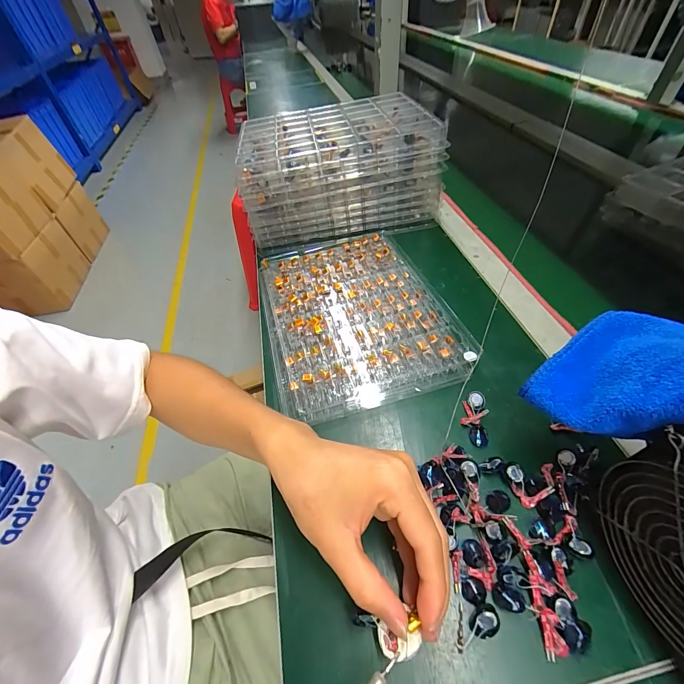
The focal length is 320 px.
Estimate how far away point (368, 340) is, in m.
0.386
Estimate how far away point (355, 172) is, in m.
0.464
